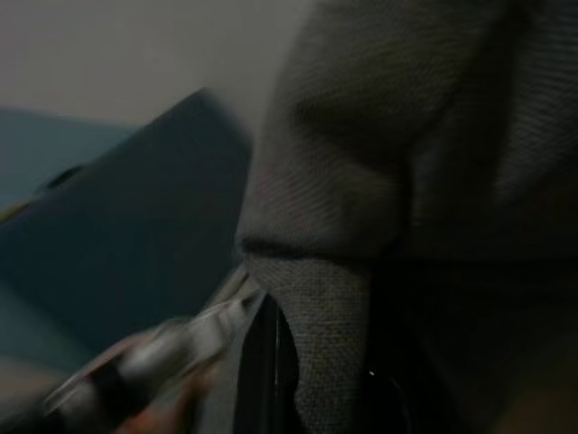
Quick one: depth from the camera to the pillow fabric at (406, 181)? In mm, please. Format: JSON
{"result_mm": 68}

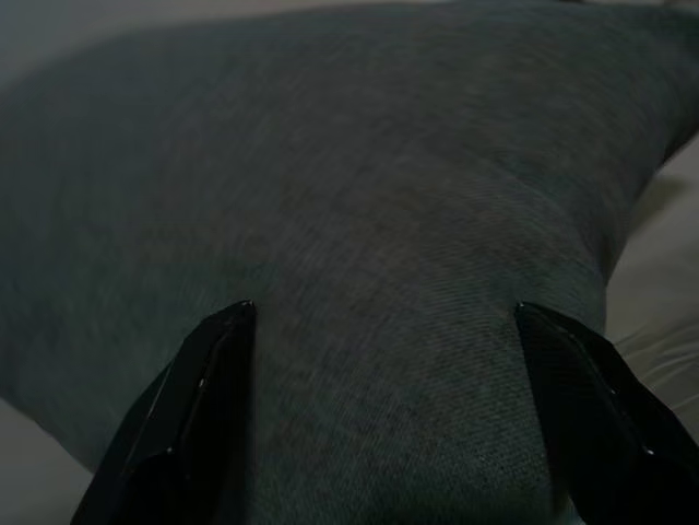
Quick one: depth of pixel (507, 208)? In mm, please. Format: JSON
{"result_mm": 119}

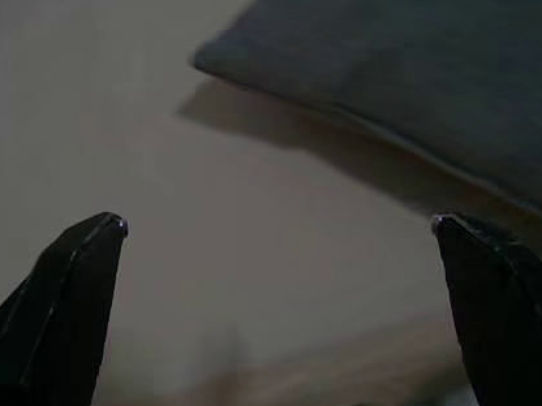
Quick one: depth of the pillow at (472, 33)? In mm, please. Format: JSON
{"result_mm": 258}

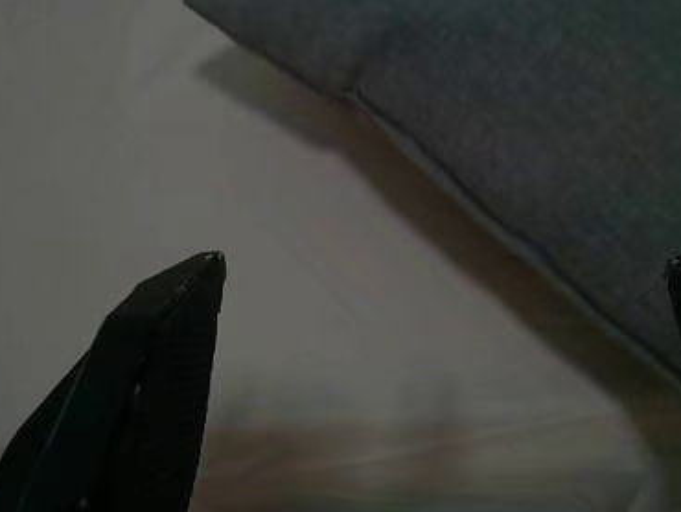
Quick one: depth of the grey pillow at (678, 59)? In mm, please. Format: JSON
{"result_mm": 226}

